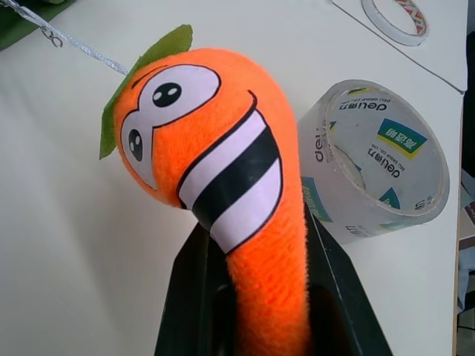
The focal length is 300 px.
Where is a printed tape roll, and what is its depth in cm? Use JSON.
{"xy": [375, 170], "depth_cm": 19.1}
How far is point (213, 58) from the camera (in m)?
0.076
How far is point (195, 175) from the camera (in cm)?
6.1
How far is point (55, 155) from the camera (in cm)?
15.4
